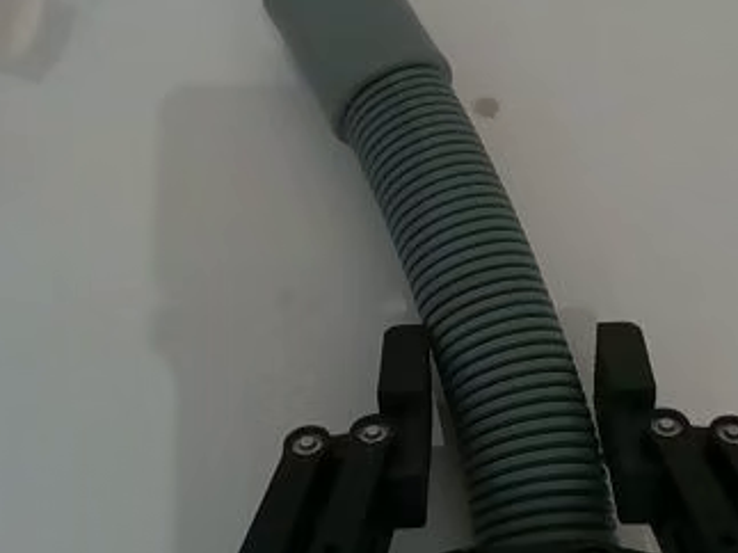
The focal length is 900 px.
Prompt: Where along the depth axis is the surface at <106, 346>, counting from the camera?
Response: approx. 0.172m

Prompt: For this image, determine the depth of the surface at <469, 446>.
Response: approx. 0.158m

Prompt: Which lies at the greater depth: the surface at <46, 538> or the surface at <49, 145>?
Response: the surface at <49, 145>

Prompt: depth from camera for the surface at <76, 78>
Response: approx. 0.195m

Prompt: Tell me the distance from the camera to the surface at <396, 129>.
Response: approx. 0.173m

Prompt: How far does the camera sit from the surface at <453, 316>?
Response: approx. 0.164m

